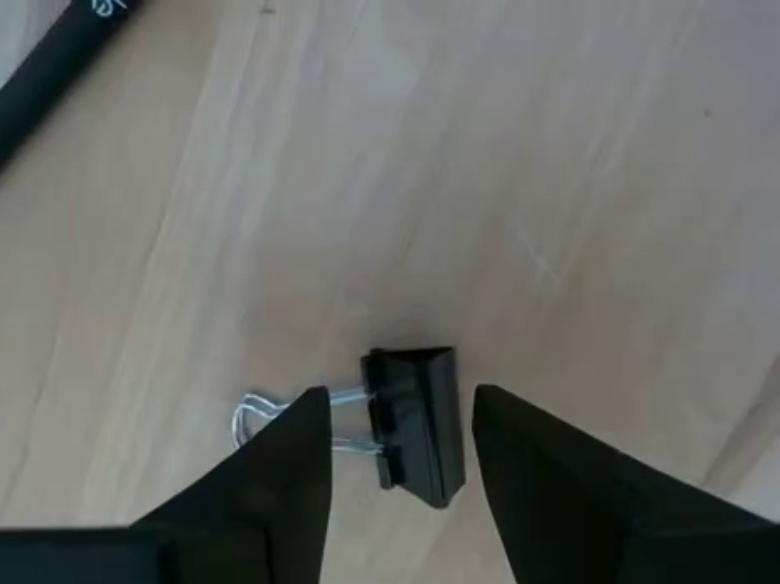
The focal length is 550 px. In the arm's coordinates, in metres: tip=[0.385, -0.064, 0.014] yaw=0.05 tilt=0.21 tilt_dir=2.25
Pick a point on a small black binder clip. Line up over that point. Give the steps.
Small black binder clip: pixel (420, 419)
Where the gripper would land: (400, 390)
Gap right in the image: about 0.005 m
Gap up in the image: about -0.006 m
Image right, in the arm's axes = (cos(yaw), sin(yaw)) = (cos(0.05), sin(0.05)) = (0.999, 0.050)
Image up, in the arm's axes = (-sin(yaw), cos(yaw)) = (-0.050, 0.999)
Move = gap right * image right + gap up * image up = 0.005 * (0.999, 0.050) + (-0.006) * (-0.050, 0.999) = (0.005, -0.006) m
New position = tip + move = (0.385, -0.064) + (0.005, -0.006) = (0.390, -0.070) m
Length of the move = sqrt(0.005^2 + (-0.006)^2) = 0.008 m
Lined up to begin with (within 0.02 m)? 0.008 < 0.02, so yes
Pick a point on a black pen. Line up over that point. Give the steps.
Black pen: pixel (41, 93)
Where the gripper would land: (400, 390)
Gap right in the image: about -0.084 m
Gap up in the image: about 0.066 m
Image right, in the arm's axes = (cos(yaw), sin(yaw)) = (cos(0.05), sin(0.05)) = (0.999, 0.050)
Image up, in the arm's axes = (-sin(yaw), cos(yaw)) = (-0.050, 0.999)
Move = gap right * image right + gap up * image up = -0.084 * (0.999, 0.050) + 0.066 * (-0.050, 0.999) = (-0.087, 0.062) m
New position = tip + move = (0.385, -0.064) + (-0.087, 0.062) = (0.298, -0.002) m
Length of the move = sqrt((-0.087)^2 + 0.062^2) = 0.107 m
Lined up to begin with (within 0.02 m)? 0.107 >= 0.02, so no
